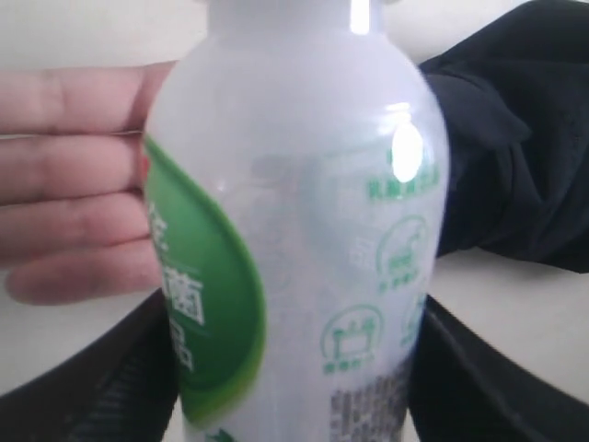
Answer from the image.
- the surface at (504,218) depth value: 199 mm.
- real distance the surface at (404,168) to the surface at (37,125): 121 mm.
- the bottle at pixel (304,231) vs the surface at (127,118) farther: The surface at (127,118).
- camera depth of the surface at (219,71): 77 mm.
